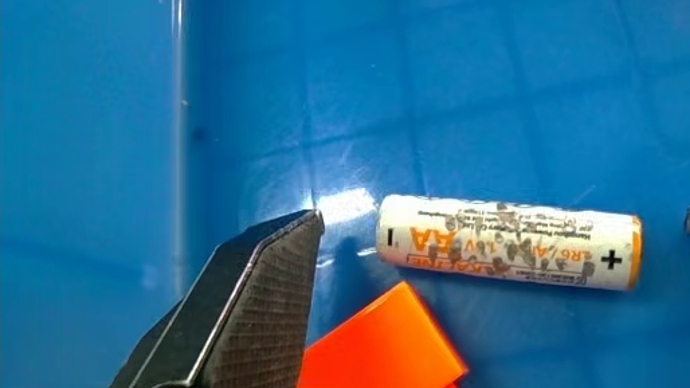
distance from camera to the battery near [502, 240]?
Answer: 10.2 cm
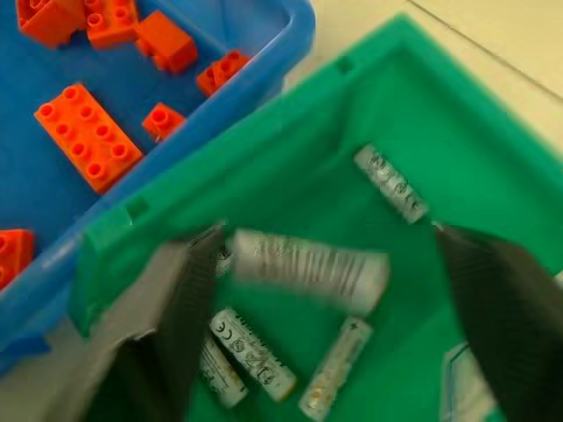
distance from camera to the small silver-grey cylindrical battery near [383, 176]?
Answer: 19.5 cm
